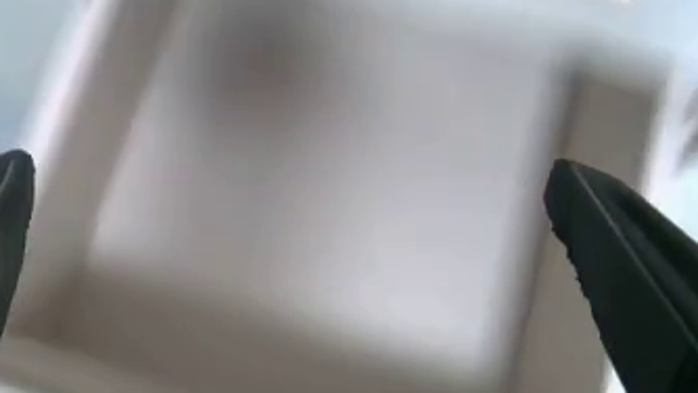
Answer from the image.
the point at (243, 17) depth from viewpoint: 20.5 inches
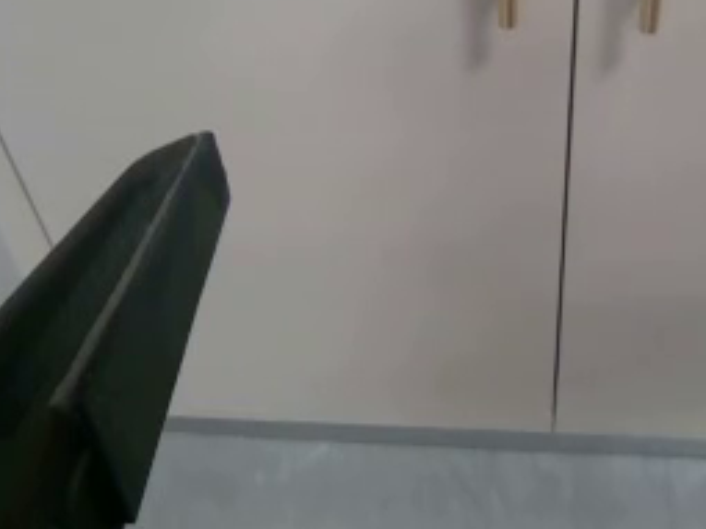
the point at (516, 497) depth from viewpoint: 33.3 inches
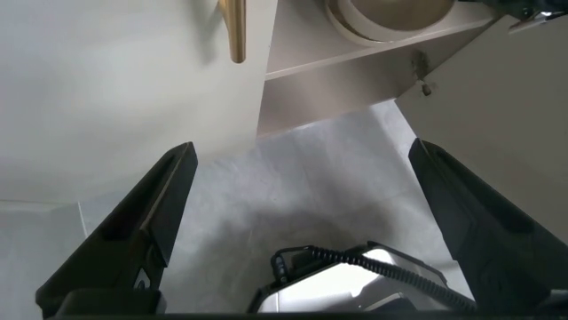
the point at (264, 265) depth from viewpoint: 27.2 inches
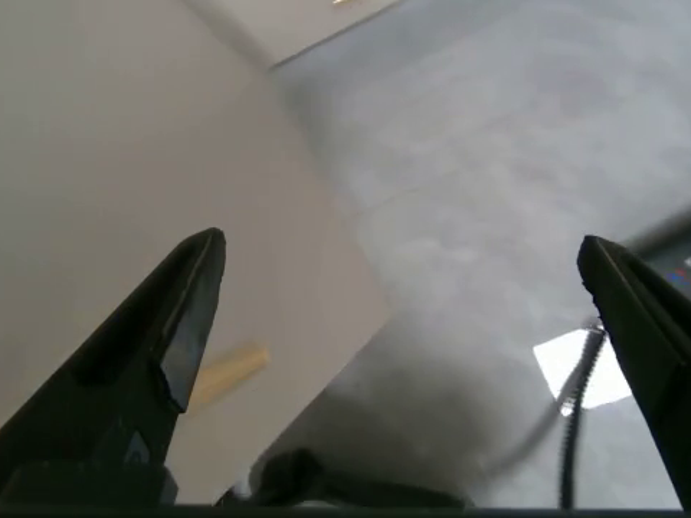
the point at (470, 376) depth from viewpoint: 28.6 inches
